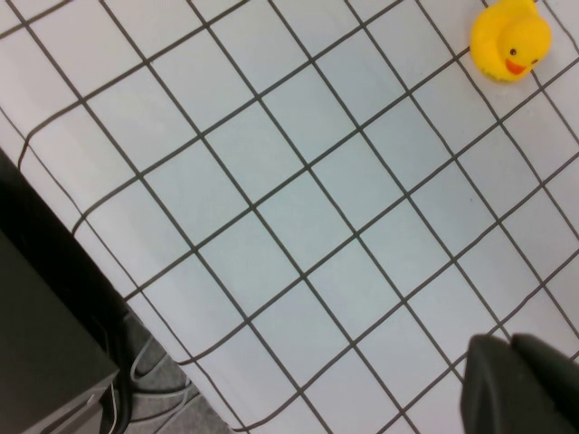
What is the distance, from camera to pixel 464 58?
1.092ft

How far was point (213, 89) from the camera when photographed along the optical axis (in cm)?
29.3

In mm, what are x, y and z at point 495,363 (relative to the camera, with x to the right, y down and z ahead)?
(37, 25, 97)

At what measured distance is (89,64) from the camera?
278 mm

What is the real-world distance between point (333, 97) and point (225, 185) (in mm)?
80

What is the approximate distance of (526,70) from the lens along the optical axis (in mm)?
316

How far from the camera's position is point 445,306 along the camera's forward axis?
1.047 feet

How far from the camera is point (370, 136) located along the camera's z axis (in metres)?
0.31

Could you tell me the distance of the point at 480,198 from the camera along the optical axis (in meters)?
0.33

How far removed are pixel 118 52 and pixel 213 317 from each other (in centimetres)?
14.5

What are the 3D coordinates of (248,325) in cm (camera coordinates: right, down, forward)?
(-1.8, 5.4, 29.0)

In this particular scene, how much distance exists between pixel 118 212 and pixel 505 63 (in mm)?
230

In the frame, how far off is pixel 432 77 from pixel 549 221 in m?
0.12

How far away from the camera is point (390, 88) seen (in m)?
0.32
